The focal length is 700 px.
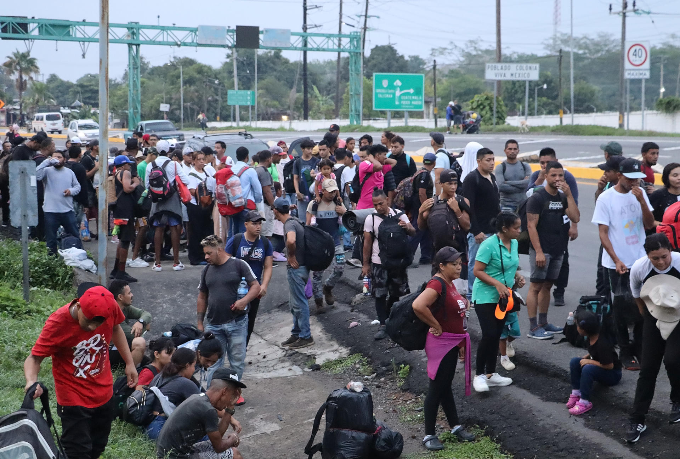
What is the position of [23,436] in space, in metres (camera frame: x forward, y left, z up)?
(4.22, 1.92, -1.26)

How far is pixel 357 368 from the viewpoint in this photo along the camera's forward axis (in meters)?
8.52

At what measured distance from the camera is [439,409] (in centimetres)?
707

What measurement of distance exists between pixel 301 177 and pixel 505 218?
20.7 feet

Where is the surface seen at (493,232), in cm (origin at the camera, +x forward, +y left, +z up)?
(842, -186, -3)

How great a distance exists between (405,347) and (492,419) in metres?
1.15

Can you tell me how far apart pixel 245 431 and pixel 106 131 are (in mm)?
4333

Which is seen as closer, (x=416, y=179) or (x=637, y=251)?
(x=637, y=251)

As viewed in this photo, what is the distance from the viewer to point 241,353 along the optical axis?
25.0ft

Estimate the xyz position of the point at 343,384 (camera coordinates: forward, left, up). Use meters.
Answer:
(8.19, -0.04, -1.83)

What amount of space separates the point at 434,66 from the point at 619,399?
170 feet

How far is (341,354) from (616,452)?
13.5 feet

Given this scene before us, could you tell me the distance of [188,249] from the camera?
490 inches

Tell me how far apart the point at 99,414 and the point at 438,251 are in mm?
2993

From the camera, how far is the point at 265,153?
11.4 m

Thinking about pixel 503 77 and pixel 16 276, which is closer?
pixel 16 276

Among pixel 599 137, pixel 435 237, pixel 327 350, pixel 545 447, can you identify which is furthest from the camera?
pixel 599 137

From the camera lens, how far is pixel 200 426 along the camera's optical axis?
17.7 ft

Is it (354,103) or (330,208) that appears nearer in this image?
(330,208)

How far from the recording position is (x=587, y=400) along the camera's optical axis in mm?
6094

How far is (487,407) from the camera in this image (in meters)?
6.62

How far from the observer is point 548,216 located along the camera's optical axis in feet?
25.1

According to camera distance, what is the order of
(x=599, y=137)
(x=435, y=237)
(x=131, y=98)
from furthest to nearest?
1. (x=131, y=98)
2. (x=599, y=137)
3. (x=435, y=237)
